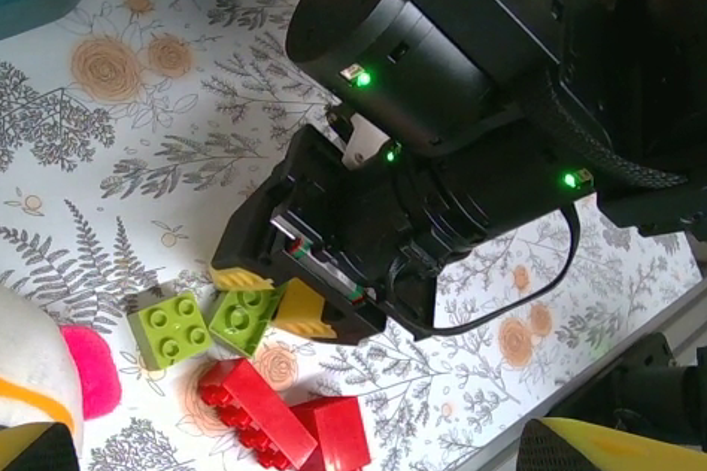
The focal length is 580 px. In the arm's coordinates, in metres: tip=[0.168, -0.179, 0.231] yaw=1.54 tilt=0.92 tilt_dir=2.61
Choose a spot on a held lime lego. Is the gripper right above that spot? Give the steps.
Held lime lego: pixel (246, 318)
Where the gripper would land: (44, 434)
Gap right in the picture ≈ 0.098 m
Gap up in the picture ≈ 0.062 m
Picture right, in the arm's axes = (cos(yaw), sin(yaw)) = (cos(1.54), sin(1.54)) = (0.031, 1.000)
Picture up, in the arm's axes = (-sin(yaw), cos(yaw)) = (-1.000, 0.031)
Move = gap right × picture right + gap up × picture up = 0.098 × (0.031, 1.000) + 0.062 × (-1.000, 0.031) = (-0.059, 0.100) m
Goal = tip + move = (0.168, -0.179) + (-0.059, 0.100) = (0.109, -0.079) m
Length of the move = √((-0.059)² + 0.100²) = 0.116 m
Lined up (within 0.02 m)? 0.116 ≥ 0.02, so no
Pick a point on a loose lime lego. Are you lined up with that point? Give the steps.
Loose lime lego: pixel (172, 328)
Where the gripper would land: (44, 434)
Gap right in the picture ≈ 0.051 m
Gap up in the picture ≈ 0.052 m
Picture right, in the arm's axes = (cos(yaw), sin(yaw)) = (cos(1.54), sin(1.54)) = (0.031, 1.000)
Picture up, in the arm's axes = (-sin(yaw), cos(yaw)) = (-1.000, 0.031)
Move = gap right × picture right + gap up × picture up = 0.051 × (0.031, 1.000) + 0.052 × (-1.000, 0.031) = (-0.050, 0.053) m
Goal = tip + move = (0.168, -0.179) + (-0.050, 0.053) = (0.118, -0.126) m
Length of the move = √((-0.050)² + 0.053²) = 0.073 m
Lined up (within 0.02 m)? 0.073 ≥ 0.02, so no
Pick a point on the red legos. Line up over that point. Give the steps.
Red legos: pixel (281, 418)
Where the gripper would land: (44, 434)
Gap right in the picture ≈ 0.110 m
Gap up in the picture ≈ 0.007 m
Picture right, in the arm's axes = (cos(yaw), sin(yaw)) = (cos(1.54), sin(1.54)) = (0.031, 1.000)
Picture up, in the arm's axes = (-sin(yaw), cos(yaw)) = (-1.000, 0.031)
Move = gap right × picture right + gap up × picture up = 0.110 × (0.031, 1.000) + 0.007 × (-1.000, 0.031) = (-0.004, 0.110) m
Goal = tip + move = (0.168, -0.179) + (-0.004, 0.110) = (0.164, -0.069) m
Length of the move = √((-0.004)² + 0.110²) = 0.110 m
Lined up before moving (within 0.02 m)? 0.110 ≥ 0.02, so no
